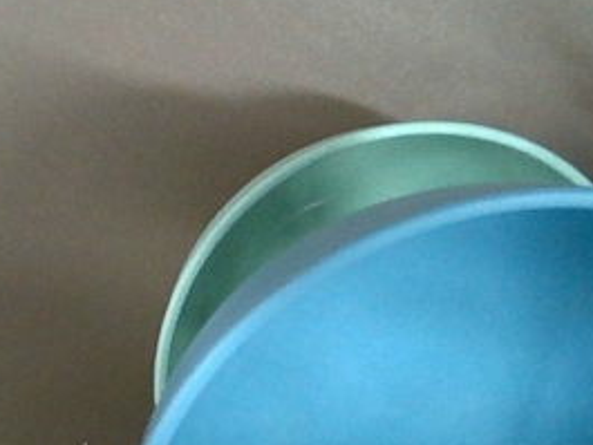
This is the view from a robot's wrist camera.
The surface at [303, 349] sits 18.0 cm from the camera.
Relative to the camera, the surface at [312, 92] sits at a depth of 26.0 cm.
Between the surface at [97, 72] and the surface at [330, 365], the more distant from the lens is the surface at [97, 72].
